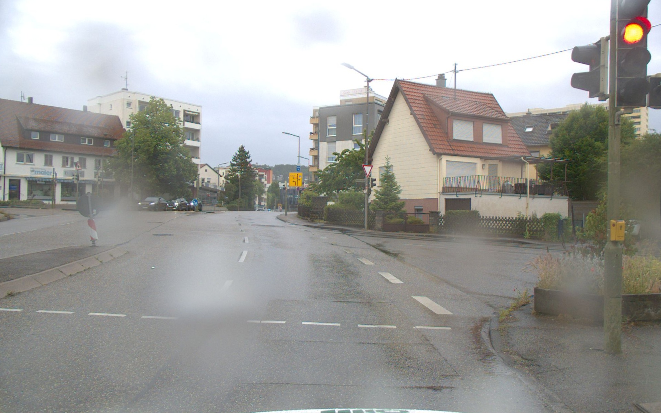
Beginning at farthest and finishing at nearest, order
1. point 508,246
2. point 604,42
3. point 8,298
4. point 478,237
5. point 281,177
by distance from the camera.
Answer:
point 281,177
point 478,237
point 508,246
point 8,298
point 604,42

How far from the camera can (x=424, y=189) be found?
111 feet

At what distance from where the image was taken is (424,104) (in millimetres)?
35389

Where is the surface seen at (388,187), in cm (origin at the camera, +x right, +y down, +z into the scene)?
(307, -90, 3239)

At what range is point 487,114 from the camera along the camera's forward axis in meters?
35.6

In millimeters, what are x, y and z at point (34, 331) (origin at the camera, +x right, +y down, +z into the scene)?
(-3440, 1395, 6339)

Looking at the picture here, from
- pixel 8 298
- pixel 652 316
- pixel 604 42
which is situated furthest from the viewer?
pixel 8 298

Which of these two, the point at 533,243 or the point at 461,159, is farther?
the point at 461,159

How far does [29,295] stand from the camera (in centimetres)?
843

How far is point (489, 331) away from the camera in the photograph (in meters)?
6.84

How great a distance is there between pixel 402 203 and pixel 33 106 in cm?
6258

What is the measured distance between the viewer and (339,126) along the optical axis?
6388 centimetres

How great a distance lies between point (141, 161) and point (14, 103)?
63.4ft

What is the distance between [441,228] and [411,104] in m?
9.16

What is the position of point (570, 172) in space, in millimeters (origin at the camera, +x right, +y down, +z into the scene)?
(16795, -2116, 39712)

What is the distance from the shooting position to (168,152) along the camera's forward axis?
237ft

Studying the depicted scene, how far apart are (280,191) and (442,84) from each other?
93.8 feet

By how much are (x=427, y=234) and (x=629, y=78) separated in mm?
22206

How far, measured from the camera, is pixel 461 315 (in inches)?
305

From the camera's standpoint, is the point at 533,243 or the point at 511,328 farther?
the point at 533,243

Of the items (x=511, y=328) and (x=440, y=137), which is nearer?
(x=511, y=328)

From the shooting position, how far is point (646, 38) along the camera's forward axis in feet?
17.6

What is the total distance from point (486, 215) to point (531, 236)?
15.8 feet
